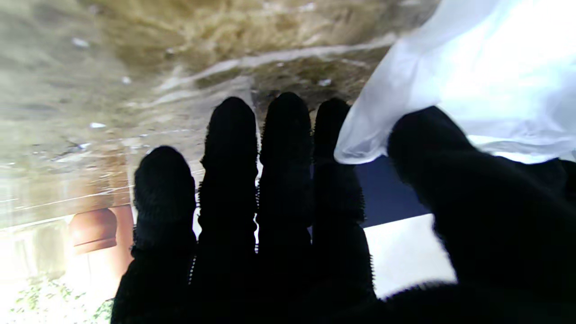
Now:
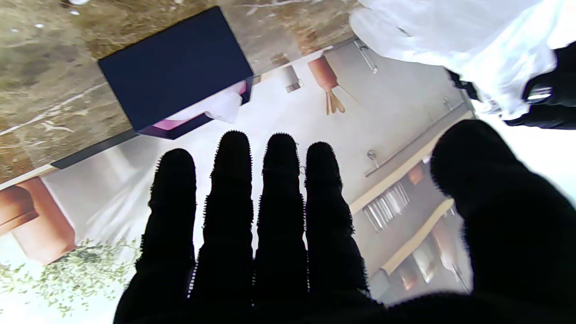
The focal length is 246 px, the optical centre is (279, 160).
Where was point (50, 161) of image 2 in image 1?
hidden
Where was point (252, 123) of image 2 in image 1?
hidden
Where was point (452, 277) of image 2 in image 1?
out of view
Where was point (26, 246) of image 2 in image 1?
[94, 275]
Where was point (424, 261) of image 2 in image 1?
out of view
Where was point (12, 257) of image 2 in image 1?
[77, 282]
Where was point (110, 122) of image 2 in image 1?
hidden
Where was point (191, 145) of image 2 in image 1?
hidden
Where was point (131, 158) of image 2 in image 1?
hidden
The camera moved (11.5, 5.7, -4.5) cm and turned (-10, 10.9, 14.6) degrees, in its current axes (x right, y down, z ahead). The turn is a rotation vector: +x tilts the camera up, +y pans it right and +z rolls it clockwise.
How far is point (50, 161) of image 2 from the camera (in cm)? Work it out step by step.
Same point in image 1: hidden, so can't triangulate
Depth by eye ≈ 41.1 cm
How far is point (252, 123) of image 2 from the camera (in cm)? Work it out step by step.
Same point in image 1: hidden, so can't triangulate
Depth by eye ≈ 64.7 cm
